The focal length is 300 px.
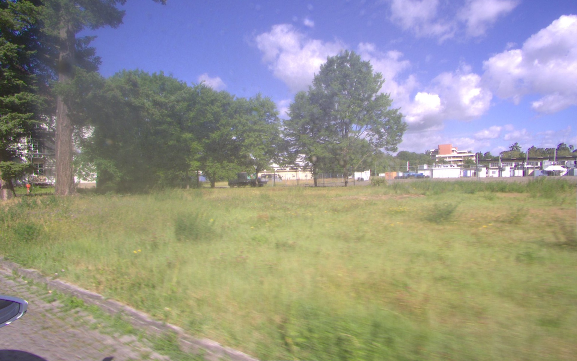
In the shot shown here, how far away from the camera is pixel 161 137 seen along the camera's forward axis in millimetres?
28782

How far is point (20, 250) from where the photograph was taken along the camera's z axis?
5805 mm

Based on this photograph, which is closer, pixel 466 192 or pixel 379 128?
pixel 466 192

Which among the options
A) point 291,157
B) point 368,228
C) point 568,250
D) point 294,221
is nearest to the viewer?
point 568,250

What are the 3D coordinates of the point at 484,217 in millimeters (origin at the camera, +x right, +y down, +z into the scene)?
(6367, 975, 9607)

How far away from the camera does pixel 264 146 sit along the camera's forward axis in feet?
96.1

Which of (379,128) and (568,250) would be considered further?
(379,128)

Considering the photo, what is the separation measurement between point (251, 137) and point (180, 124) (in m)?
8.25

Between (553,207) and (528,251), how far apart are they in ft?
27.1

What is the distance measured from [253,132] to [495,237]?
25416 millimetres

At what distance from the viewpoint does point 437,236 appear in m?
6.89

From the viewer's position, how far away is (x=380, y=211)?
10713 mm

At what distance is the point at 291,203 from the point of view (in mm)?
13234

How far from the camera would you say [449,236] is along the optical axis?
6.89 m

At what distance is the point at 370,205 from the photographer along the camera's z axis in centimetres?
1251

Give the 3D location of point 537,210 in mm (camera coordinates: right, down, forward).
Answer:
(8844, 821, 10513)

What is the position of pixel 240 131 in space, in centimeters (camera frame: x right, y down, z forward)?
(-489, -536, 2987)

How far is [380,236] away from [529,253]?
2591 mm

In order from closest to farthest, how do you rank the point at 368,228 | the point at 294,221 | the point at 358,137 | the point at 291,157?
1. the point at 368,228
2. the point at 294,221
3. the point at 358,137
4. the point at 291,157

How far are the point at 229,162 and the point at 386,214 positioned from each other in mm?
27504

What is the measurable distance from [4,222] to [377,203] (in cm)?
1341

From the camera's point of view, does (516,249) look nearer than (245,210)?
Yes

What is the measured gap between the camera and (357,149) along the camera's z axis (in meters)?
25.3
